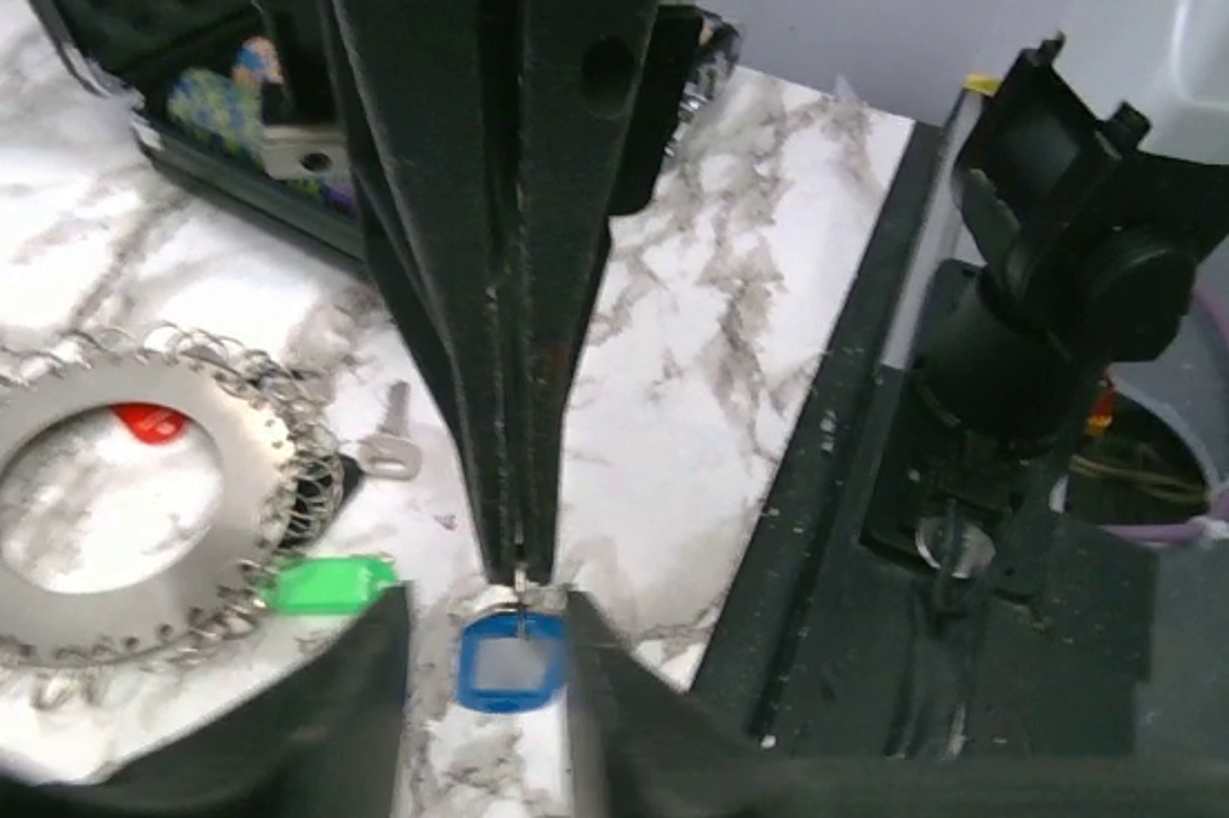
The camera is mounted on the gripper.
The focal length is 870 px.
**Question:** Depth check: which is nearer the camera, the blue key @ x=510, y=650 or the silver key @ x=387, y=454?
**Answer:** Between the blue key @ x=510, y=650 and the silver key @ x=387, y=454, the one closer to the camera is the blue key.

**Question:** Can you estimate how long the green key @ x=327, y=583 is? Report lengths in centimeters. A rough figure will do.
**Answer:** The overall length of the green key @ x=327, y=583 works out to 5 cm.

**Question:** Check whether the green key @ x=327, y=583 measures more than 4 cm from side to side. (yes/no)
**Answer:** No.

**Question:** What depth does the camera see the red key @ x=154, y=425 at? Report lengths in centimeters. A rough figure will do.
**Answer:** The estimated depth of the red key @ x=154, y=425 from the camera is 35 cm.

